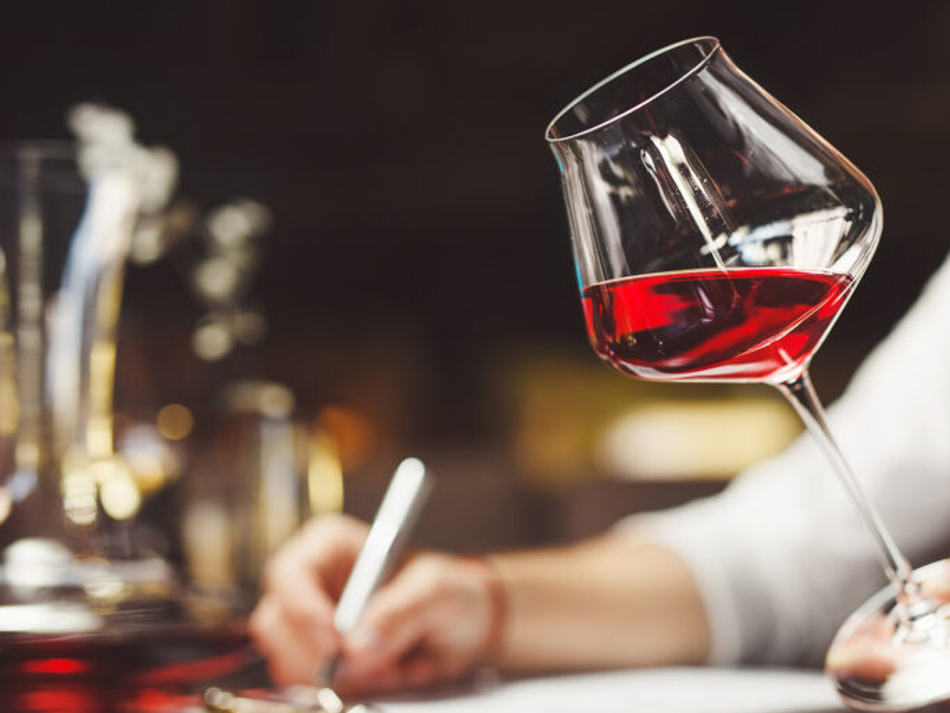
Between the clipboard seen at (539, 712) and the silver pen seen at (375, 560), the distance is twelve centimetres.
